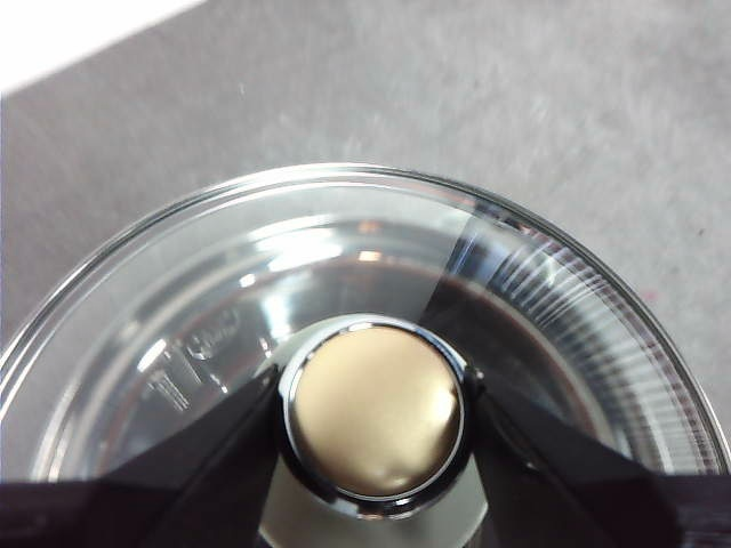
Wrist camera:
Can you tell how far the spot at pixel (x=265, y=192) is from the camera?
Roughly 0.218 metres

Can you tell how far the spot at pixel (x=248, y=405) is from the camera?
Roughly 0.106 metres

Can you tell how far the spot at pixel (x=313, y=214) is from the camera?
Roughly 0.229 metres

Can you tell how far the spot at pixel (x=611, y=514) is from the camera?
Roughly 0.068 metres

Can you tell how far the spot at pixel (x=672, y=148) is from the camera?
Roughly 0.486 metres

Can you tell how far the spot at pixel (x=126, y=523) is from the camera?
Roughly 0.064 metres

